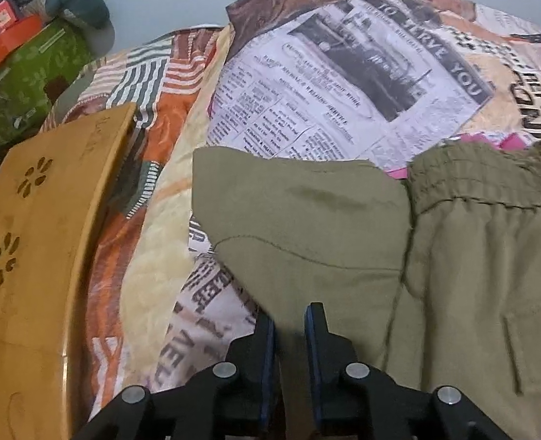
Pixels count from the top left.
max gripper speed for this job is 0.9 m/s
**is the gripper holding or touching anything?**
its fingers are right at the olive green fabric and seem to be touching it, but it's hard to tell if they've gripped it.

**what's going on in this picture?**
a black gripper is reaching over an olive green piece of clothing laid out on a colorful printed cloth, with a brownish-yellow panel off to the left.

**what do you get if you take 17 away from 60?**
that's 43

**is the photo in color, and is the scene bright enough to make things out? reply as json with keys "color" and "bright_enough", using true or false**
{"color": true, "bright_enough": true}

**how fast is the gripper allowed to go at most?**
it can go up to 0.9 m/s.

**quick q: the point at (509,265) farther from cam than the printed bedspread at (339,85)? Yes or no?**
no

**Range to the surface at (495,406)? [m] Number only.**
0.080

